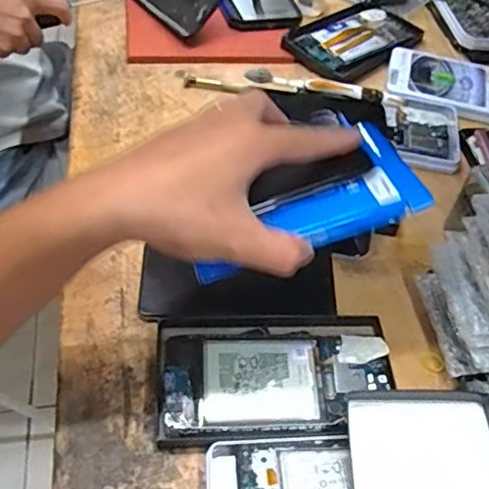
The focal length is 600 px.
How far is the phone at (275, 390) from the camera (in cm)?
44.0
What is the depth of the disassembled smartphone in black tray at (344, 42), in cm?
75.0
